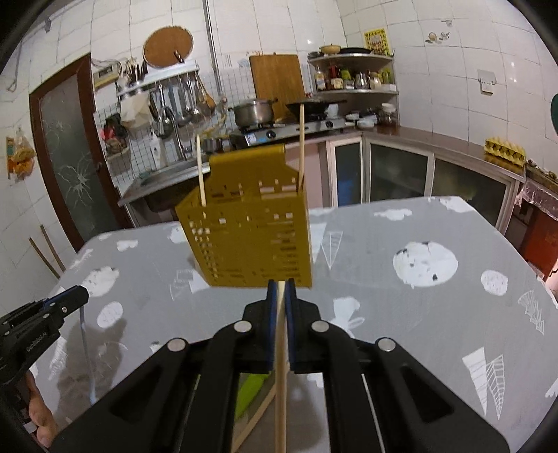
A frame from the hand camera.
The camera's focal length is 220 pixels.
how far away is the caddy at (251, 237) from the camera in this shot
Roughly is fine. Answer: around 242 mm
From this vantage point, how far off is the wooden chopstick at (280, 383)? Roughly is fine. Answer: around 95 mm
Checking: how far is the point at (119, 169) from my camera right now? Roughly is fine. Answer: around 1194 mm
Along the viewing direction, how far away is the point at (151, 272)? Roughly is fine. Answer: around 336 mm
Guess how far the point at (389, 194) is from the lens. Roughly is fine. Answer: around 1370 mm
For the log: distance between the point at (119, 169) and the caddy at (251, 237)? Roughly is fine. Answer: around 1535 mm
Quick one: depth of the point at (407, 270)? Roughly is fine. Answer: around 258 mm
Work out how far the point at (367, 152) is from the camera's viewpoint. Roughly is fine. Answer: around 1341 mm
